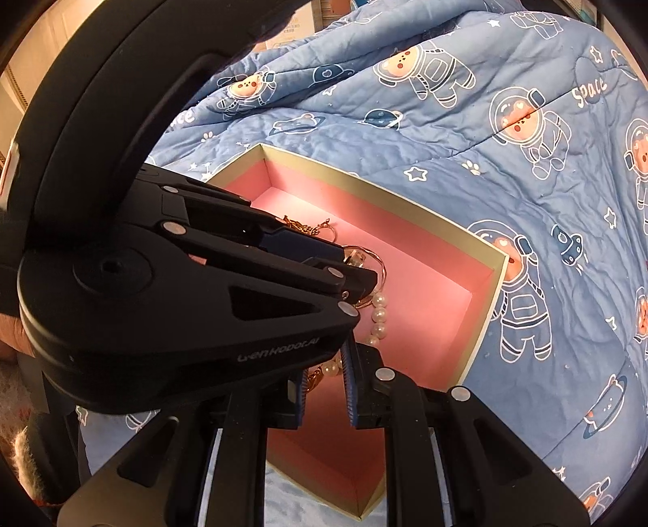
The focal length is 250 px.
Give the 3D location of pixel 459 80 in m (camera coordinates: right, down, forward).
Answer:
(0.143, -0.190, 0.181)

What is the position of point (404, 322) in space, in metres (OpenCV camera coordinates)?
(0.051, 0.039, 0.149)

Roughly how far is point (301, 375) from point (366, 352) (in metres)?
0.030

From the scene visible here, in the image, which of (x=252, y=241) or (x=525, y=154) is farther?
(x=525, y=154)

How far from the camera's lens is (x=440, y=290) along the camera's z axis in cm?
15.7

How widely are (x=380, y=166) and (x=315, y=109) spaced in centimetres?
14.0

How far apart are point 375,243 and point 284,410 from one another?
137mm

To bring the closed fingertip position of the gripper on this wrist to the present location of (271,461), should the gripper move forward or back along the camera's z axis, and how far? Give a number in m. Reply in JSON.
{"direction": "back", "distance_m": 0.055}

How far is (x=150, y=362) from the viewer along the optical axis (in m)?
0.027

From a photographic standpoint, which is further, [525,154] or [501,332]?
[525,154]

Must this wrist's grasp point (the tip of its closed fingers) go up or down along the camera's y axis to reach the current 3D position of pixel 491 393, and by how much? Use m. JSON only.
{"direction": "down", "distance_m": 0.047}

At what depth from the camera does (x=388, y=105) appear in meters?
0.244

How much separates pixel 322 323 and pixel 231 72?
36.9 cm

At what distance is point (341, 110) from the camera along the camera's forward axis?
27.6 cm

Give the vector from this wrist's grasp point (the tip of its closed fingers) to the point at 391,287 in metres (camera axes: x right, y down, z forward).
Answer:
(0.044, -0.019, 0.032)

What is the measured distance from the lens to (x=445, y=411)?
0.203 feet

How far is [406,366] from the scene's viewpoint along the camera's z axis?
0.134 meters

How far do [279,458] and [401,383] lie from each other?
0.066 metres

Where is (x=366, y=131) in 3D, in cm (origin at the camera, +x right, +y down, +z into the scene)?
(5.0, -15.1, 25.7)

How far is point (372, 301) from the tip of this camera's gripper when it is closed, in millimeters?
40

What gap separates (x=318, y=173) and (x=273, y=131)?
14.4cm

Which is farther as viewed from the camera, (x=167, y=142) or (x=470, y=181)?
(x=167, y=142)

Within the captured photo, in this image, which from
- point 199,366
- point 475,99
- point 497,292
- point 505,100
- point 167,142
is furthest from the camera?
point 167,142

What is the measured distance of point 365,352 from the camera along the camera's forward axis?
9.6 centimetres

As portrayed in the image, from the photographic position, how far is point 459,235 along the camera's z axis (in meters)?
0.128

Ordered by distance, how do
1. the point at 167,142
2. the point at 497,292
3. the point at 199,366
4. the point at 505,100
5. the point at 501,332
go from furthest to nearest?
the point at 167,142, the point at 505,100, the point at 501,332, the point at 497,292, the point at 199,366

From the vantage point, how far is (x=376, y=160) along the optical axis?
23.0 centimetres
